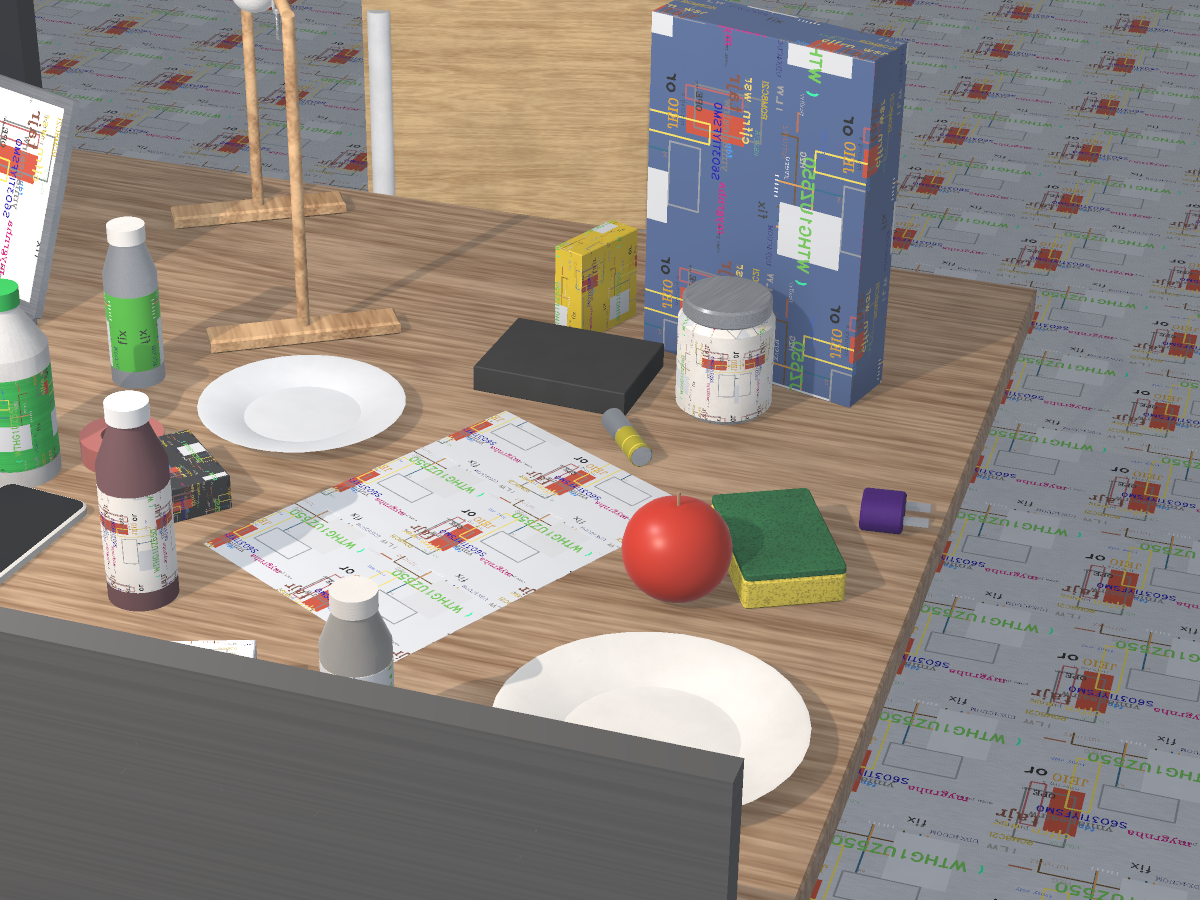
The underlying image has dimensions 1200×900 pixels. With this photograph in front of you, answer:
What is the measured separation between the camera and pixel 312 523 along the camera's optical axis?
5.781 ft

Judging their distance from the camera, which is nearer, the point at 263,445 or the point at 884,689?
the point at 884,689

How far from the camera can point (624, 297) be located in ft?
6.73

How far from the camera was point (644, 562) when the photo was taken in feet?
5.38

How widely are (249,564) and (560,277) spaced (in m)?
0.43

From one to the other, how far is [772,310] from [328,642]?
0.61 meters

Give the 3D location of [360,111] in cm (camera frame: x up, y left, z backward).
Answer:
(68.5, 48.4, -485.8)

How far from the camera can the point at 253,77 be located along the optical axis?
2.18 metres

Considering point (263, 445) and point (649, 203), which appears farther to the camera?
point (649, 203)

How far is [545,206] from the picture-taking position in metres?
3.03

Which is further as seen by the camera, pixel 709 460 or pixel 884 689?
pixel 709 460

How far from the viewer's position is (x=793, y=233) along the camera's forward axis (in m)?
1.89

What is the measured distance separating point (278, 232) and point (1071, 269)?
2323 millimetres

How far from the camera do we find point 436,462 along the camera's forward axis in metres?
1.84

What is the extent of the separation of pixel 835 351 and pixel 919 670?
4.273 feet

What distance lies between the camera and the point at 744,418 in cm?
189.7

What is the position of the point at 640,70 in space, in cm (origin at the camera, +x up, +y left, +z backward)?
(46.5, -5.0, -294.2)
